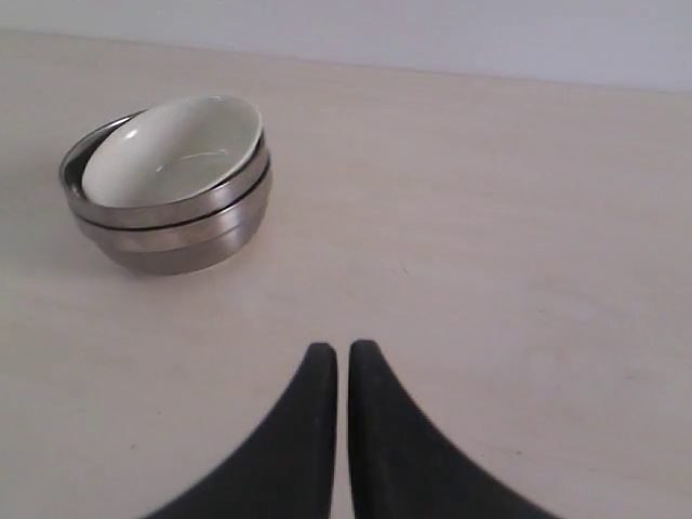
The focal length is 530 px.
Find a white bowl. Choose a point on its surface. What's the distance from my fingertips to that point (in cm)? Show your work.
Where the fingertips would meet: at (342, 379), depth ≈ 12.0 cm
White bowl: at (181, 146), depth ≈ 42.5 cm
Ahead = object depth − fingertip depth = 42.5 − 12.0 = 30.5 cm
Right of the fingertips ≈ -12.9 cm
Down from the fingertips ≈ -10.4 cm
Total distance = √(ahead² + right² + down²) = √(30.5² + (-12.9)² + (-10.4)²) = 34.7 cm
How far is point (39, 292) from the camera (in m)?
0.385
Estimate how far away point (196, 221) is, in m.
0.337
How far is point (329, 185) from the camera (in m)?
0.475
